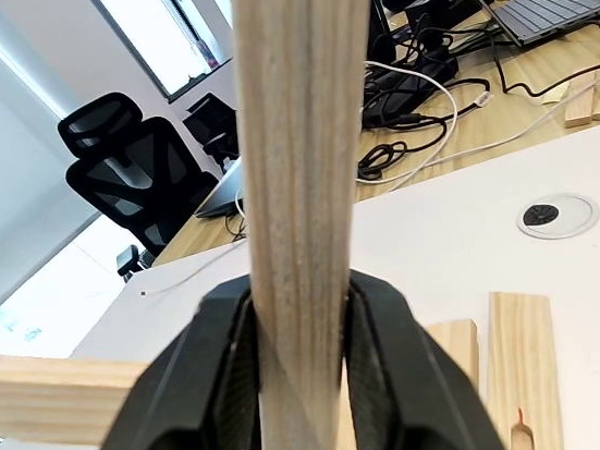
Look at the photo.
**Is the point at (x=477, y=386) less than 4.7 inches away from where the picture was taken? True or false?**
False

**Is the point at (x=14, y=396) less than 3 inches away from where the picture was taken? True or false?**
False

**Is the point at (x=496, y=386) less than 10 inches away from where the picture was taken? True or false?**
True

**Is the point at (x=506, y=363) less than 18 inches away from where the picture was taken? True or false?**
True

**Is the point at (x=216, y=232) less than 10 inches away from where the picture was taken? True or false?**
False

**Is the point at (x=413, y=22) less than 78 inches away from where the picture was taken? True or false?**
True

